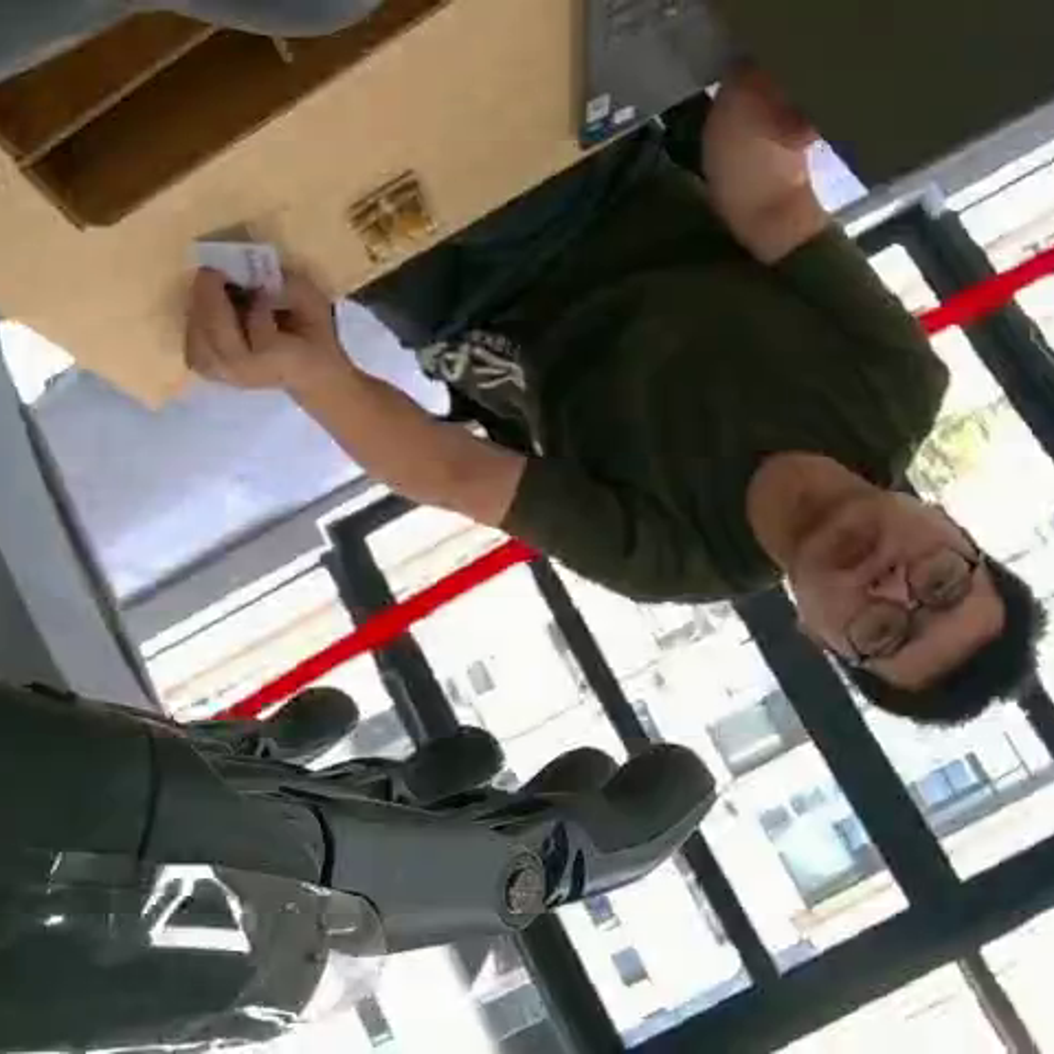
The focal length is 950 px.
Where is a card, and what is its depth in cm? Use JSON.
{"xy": [236, 264], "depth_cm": 65.2}
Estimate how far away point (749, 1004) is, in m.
3.223
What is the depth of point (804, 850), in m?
3.349
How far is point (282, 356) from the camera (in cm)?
69.3
